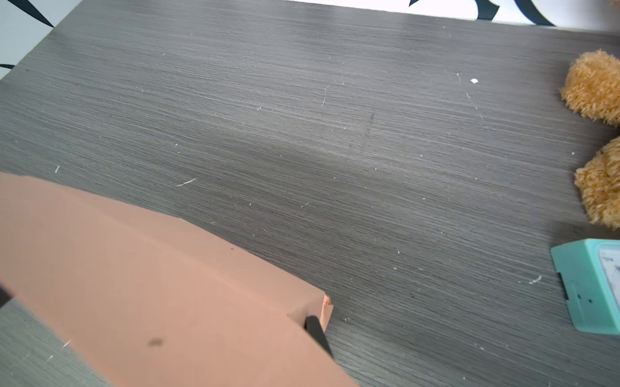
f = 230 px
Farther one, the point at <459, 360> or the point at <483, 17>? the point at <483, 17>
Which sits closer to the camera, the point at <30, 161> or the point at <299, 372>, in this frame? the point at <299, 372>
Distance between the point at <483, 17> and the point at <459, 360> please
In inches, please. approximately 16.9 inches
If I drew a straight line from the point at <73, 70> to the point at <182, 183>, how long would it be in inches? approximately 12.7 inches
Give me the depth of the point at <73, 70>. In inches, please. approximately 14.1 inches
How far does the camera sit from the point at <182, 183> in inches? approximately 10.1 inches
